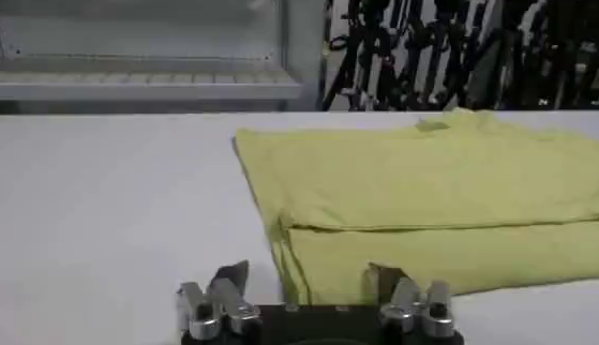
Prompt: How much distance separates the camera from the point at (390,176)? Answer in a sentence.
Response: The point at (390,176) lies at roughly 37.0 cm from the camera.

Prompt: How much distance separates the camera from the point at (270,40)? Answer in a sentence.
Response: The point at (270,40) lies at roughly 127.1 cm from the camera.

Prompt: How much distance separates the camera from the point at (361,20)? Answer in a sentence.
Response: The point at (361,20) lies at roughly 115.5 cm from the camera.

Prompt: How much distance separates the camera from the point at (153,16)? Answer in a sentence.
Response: The point at (153,16) lies at roughly 115.3 cm from the camera.

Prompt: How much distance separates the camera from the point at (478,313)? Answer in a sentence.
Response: The point at (478,313) lies at roughly 21.2 cm from the camera.

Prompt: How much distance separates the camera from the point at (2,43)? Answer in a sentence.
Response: The point at (2,43) lies at roughly 107.0 cm from the camera.

